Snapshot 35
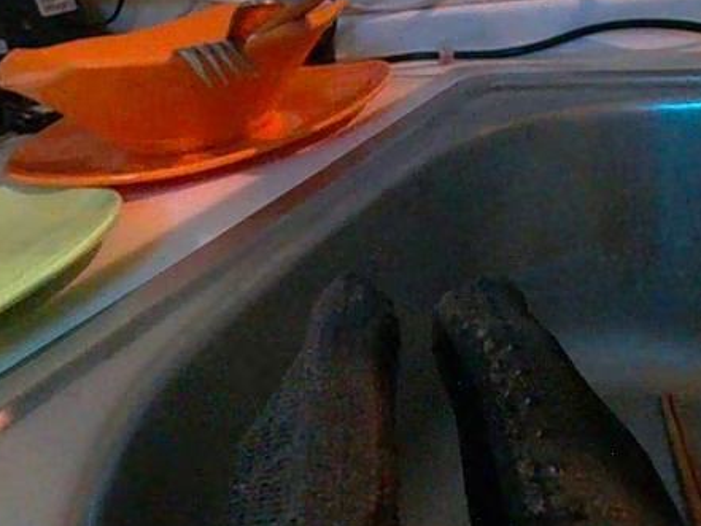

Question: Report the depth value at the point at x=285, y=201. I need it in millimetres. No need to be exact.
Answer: ~274 mm

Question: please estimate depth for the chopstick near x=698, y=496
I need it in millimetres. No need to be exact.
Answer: ~306 mm

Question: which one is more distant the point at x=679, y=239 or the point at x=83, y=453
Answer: The point at x=679, y=239

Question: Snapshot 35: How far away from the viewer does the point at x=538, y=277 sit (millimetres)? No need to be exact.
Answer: ~352 mm

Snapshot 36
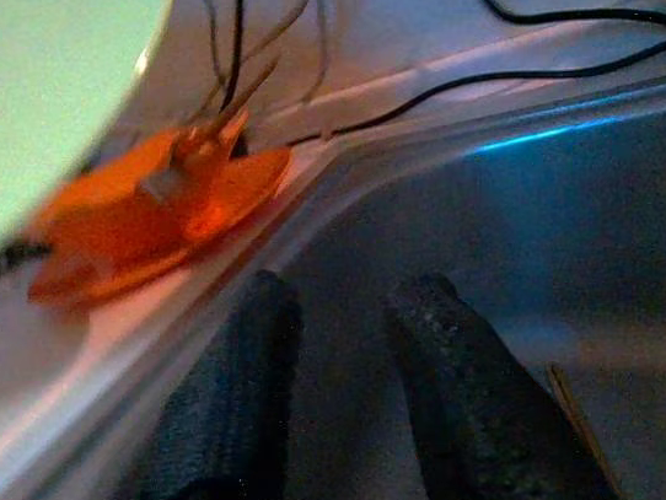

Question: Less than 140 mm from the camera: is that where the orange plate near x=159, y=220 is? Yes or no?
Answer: No

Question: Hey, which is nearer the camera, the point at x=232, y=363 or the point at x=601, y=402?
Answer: The point at x=232, y=363

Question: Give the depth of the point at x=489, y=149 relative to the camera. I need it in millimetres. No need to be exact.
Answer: ~325 mm

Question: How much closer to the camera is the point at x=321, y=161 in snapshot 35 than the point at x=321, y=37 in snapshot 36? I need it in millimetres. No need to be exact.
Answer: 115 mm

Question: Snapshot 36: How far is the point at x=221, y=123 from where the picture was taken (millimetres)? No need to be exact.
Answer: ~304 mm

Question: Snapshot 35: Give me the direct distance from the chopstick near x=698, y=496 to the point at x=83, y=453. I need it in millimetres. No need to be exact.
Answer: ~291 mm

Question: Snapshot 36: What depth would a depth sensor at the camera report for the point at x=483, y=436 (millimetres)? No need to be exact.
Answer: ~60 mm

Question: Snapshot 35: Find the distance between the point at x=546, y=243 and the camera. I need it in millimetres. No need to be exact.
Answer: ~345 mm

